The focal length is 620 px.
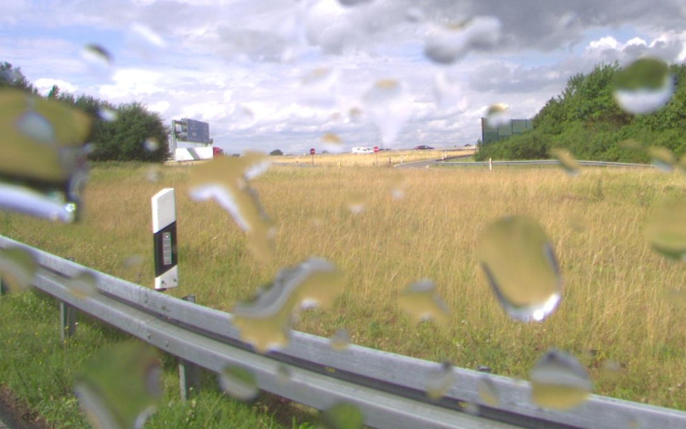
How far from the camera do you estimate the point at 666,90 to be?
58.0m

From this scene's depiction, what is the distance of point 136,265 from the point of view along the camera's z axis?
30.7 ft

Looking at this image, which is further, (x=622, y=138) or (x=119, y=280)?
(x=622, y=138)

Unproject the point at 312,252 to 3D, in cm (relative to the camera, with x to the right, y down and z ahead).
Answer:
(-48, 59, 1027)

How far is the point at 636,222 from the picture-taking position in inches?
652

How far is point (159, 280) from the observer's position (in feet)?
26.6

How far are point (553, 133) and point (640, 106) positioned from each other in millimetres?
20381

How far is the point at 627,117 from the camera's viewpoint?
199 feet

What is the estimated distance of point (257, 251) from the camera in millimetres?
9990

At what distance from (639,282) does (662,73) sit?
70211 millimetres

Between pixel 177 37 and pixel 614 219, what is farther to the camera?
pixel 614 219

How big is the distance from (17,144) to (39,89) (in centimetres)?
2158

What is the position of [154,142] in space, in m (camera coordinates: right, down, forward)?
(-21.33, -8.02, 72.28)

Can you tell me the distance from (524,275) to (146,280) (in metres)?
4.87

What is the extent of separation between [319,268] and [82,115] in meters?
70.7

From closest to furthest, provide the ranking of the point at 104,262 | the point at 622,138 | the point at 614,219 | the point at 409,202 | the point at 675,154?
the point at 104,262, the point at 614,219, the point at 409,202, the point at 675,154, the point at 622,138

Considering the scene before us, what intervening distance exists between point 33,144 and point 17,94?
645 cm

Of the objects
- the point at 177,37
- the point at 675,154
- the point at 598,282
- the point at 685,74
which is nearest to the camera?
the point at 177,37

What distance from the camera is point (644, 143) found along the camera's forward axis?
53.3 metres

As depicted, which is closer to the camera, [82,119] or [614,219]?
[614,219]

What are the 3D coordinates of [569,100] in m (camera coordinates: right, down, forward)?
(28.90, -13.90, 75.91)

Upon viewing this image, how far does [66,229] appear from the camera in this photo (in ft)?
46.6

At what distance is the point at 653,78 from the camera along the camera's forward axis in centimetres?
6578
